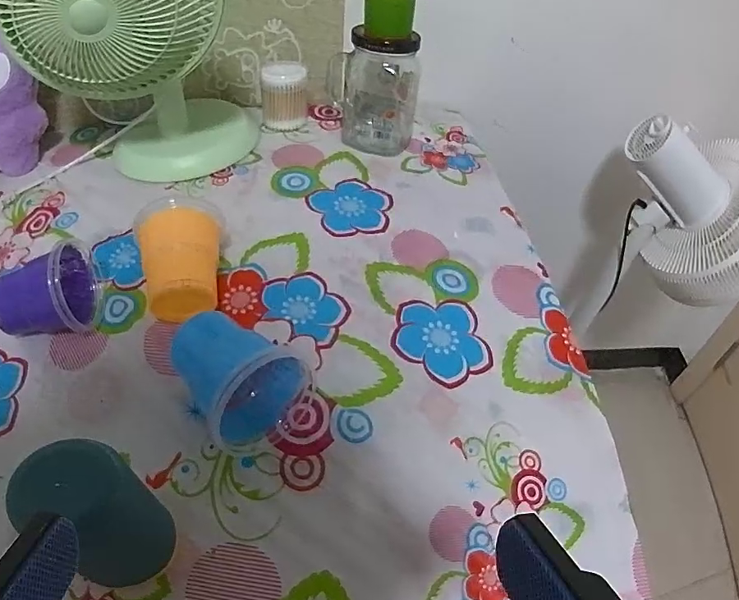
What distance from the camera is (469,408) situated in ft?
1.176

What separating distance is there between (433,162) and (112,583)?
52.1 cm

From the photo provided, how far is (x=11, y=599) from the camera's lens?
61 millimetres

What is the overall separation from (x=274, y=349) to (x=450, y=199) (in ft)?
1.012

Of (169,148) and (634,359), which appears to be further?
(634,359)

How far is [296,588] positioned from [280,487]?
0.221 ft

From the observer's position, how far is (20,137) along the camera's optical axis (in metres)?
0.488

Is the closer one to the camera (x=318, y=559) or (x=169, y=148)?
(x=318, y=559)

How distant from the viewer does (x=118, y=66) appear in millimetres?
373

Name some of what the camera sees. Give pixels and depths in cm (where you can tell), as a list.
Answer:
- white fan [709, 215]
- blue cup [241, 375]: 27.1 cm
- purple cup [44, 293]: 31.5 cm
- orange cup [180, 268]: 35.2 cm

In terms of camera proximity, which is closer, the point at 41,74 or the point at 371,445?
the point at 371,445

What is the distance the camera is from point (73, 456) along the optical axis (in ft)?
0.630

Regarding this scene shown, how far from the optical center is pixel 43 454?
0.625 feet

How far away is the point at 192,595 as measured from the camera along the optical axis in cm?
24.7

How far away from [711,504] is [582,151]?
1.049 meters

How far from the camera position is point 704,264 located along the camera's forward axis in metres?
0.601

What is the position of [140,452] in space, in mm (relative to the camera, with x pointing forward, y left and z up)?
(305, 153, -102)

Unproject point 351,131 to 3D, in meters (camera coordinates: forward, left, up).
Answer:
(0.561, 0.015, 0.194)
